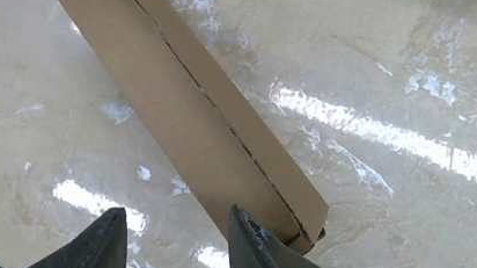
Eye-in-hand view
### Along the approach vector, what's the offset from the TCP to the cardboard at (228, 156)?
2.5 cm.

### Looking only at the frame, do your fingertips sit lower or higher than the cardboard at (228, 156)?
Lower.

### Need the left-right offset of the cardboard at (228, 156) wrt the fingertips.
Right: 1.9 cm.

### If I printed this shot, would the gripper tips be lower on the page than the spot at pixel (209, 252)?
No.

